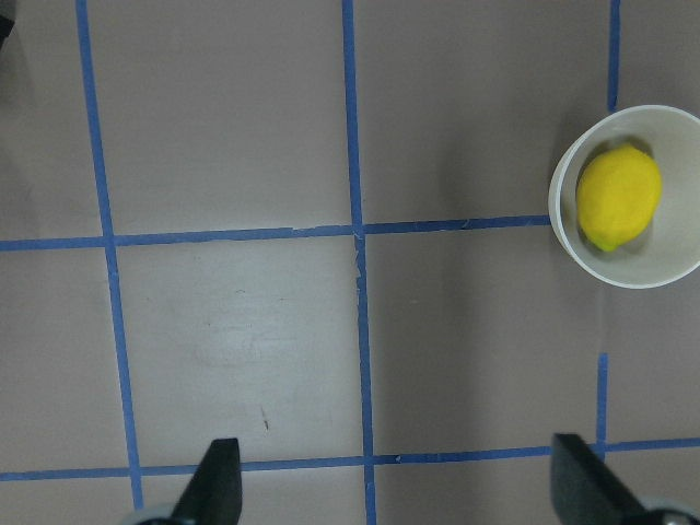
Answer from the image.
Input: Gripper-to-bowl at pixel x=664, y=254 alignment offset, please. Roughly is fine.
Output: 26 cm right, 3 cm up.
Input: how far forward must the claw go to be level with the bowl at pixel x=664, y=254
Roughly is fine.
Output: 30 cm.
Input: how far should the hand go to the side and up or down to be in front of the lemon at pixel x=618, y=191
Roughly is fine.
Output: 21 cm right, 9 cm up.
